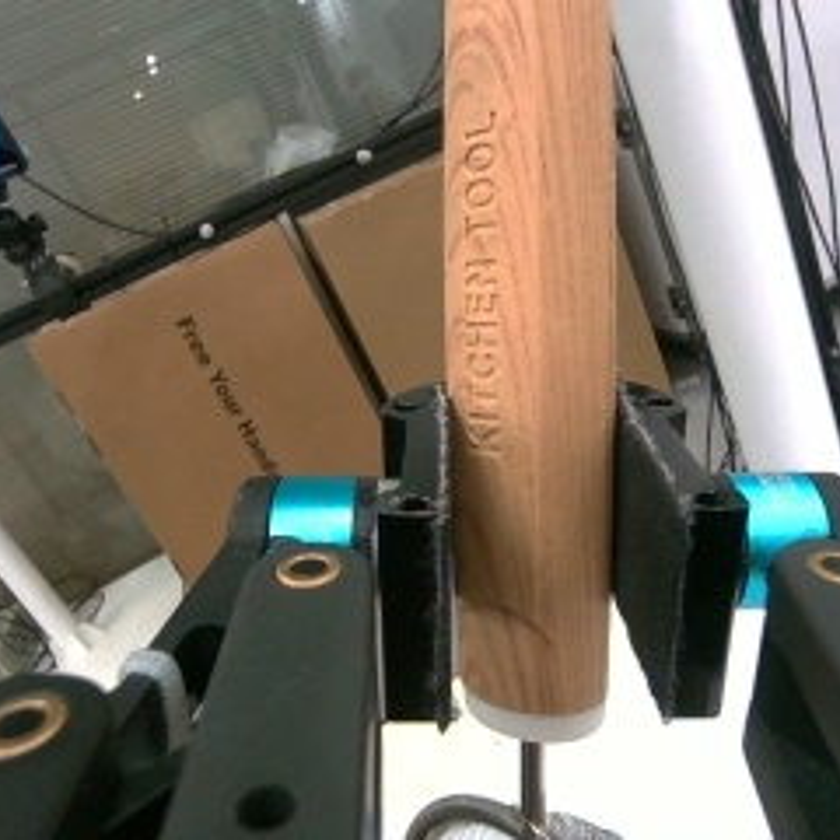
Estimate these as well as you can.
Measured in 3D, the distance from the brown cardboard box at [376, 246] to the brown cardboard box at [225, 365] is 18.5 in.
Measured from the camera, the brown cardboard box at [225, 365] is 72.9 in away.
